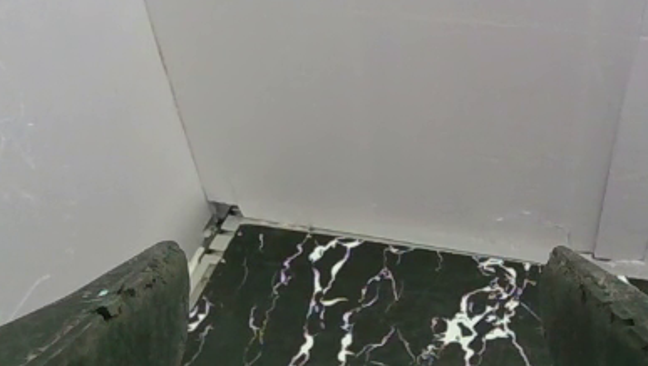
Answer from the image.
<question>How much more distant than the spot at pixel (74,61) is the spot at pixel (350,204)?
(A) 147 millimetres
(B) 274 millimetres</question>
<answer>A</answer>
<question>Please report how much more distance separates the camera from the spot at pixel (516,291) than from the spot at pixel (561,29).
(A) 112 millimetres
(B) 162 millimetres</question>
<answer>A</answer>
<question>camera to the spot at pixel (97,341) distance pls
(A) 262 millimetres
(B) 104 millimetres
(C) 416 millimetres
(D) 165 millimetres</question>
<answer>B</answer>
<question>Estimate the distance that separates the spot at pixel (71,64) and the spot at pixel (350,204).
(A) 288 millimetres
(B) 201 millimetres</question>
<answer>A</answer>
<question>how far away is the spot at pixel (97,341) from the spot at pixel (183,92)
(A) 402 millimetres
(B) 606 millimetres</question>
<answer>B</answer>
<question>Report the depth value at the spot at pixel (71,64).
(A) 559 millimetres
(B) 813 millimetres</question>
<answer>A</answer>
<question>Can you tell how far the spot at pixel (183,92) is from the camera?
(A) 1186 millimetres
(B) 692 millimetres
(C) 3488 millimetres
(D) 2034 millimetres</question>
<answer>B</answer>
